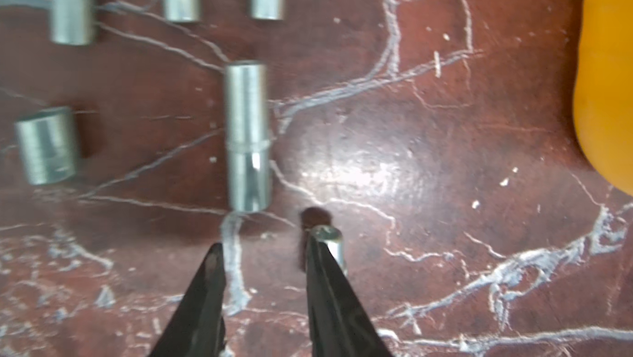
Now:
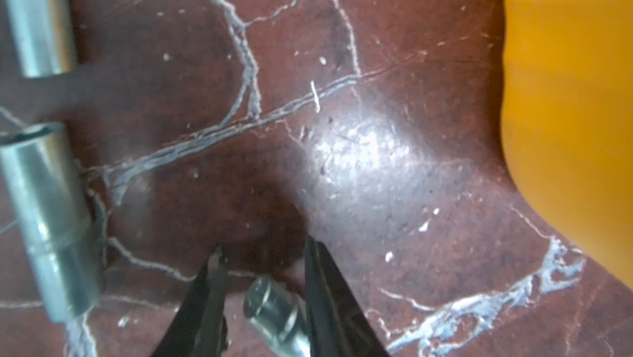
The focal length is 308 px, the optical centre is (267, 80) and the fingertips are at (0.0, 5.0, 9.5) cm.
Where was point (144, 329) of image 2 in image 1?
[280, 244]
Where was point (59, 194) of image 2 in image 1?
[258, 110]
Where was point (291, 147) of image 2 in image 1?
[414, 102]
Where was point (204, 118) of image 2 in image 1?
[355, 70]
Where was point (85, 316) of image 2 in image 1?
[238, 226]
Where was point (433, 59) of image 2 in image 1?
[525, 45]
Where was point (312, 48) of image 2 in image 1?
[439, 26]
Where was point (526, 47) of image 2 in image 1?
[605, 34]
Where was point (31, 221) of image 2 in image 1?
[239, 125]
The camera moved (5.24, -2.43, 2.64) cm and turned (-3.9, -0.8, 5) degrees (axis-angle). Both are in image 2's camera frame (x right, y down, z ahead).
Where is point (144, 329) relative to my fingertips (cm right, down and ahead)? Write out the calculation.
Same point in image 1: (280, 244)
Lens distortion: small
With the camera's turn undone = (280, 244) rotated by (3.9, 0.8, -5) degrees = (297, 216)
Parallax in x = 297 − 144 = 153 px
Pixels from centre = 297 − 267 = 30 px
Depth = (focal length × move right − pixels from centre × move ahead) ÷ parallax = (308 × 5.24 − 30 × 2.64) ÷ 153 = (1613.92 − 79.2) ÷ 153 = 1534.72 ÷ 153 = 10.0 cm
Right of the camera ≈ -4.0 cm
Down from the camera ≈ 7.6 cm
Offset = (right, down, depth) − fingertips = (-4.0, 7.6, 10.0) − (0.0, 5.0, 9.5) = (-4.0, 2.6, 0.5) cm
Would the fingertips close on that exact spot? no
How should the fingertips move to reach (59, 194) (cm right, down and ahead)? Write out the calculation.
Same point in image 1: (258, 110)
Lens distortion: small
With the camera's turn undone = (258, 110) rotated by (3.9, 0.8, -5) degrees = (264, 89)
Parallax in x = 264 − 59 = 205 px
Pixels from centre = 264 − 267 = -3 px
Depth = (focal length × move right − pixels from centre × move ahead) ÷ parallax = (308 × 5.24 − (-3) × 2.64) ÷ 205 = (1613.92 − (-7.92)) ÷ 205 = 1621.84 ÷ 205 = 7.9 cm
Right of the camera ≈ -5.3 cm
Down from the camera ≈ 2.7 cm
Offset = (right, down, depth) − fingertips = (-5.3, 2.7, 7.9) − (0.0, 5.0, 9.5) = (-5.3, -2.3, -1.6) cm
Would the fingertips close on that exact spot? no
